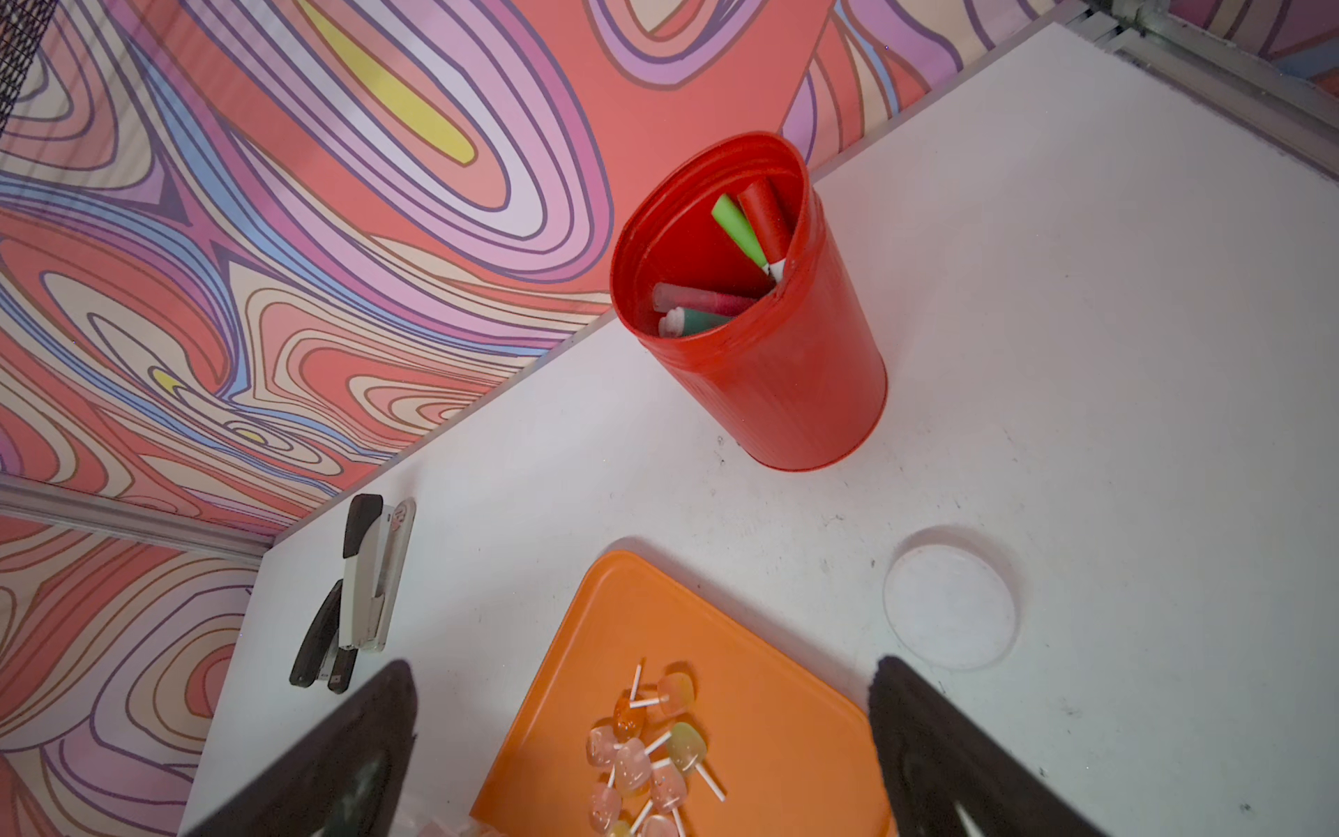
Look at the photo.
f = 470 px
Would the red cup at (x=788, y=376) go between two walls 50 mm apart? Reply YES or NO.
NO
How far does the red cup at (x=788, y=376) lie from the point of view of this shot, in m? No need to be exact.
0.22 m
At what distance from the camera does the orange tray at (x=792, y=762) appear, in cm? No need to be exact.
24 cm
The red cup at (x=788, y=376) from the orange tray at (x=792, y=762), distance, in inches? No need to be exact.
7 in
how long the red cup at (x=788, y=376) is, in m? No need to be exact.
0.18 m
